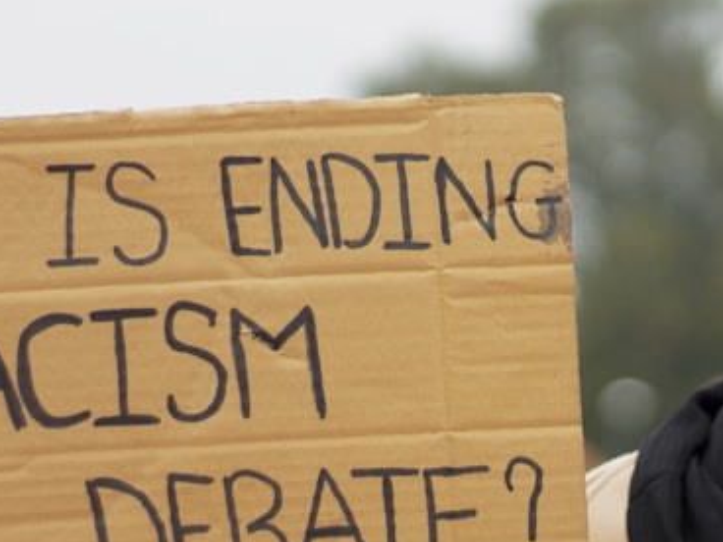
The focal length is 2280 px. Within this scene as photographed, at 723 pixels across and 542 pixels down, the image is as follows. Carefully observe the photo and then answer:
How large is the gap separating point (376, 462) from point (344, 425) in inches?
1.8

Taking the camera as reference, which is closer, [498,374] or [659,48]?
[498,374]

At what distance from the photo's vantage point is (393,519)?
2110mm

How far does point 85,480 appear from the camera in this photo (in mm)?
2108

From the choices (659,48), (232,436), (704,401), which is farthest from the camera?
(659,48)

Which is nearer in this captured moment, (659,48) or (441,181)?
(441,181)

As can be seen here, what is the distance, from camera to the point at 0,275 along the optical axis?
7.07 feet

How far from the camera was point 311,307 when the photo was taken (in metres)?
2.14

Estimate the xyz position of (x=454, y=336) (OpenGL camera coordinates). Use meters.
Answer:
(0.09, -0.06, -2.13)

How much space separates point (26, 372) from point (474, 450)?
419 mm

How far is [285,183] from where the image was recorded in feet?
7.06

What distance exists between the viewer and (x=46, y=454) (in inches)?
83.6

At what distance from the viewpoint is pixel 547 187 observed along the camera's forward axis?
2.14 metres

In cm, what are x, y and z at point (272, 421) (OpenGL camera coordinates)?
(-8, -14, -212)

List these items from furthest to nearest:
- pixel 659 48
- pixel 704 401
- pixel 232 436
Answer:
pixel 659 48 > pixel 704 401 > pixel 232 436

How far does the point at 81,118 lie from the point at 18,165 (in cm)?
7

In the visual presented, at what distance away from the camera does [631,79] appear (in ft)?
167

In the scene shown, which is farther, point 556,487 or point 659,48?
point 659,48

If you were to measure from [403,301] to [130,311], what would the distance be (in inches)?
10.0

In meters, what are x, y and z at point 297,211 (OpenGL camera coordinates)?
(-0.06, 0.06, -2.15)

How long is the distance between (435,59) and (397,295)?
4776 centimetres

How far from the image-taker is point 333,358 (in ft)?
6.99
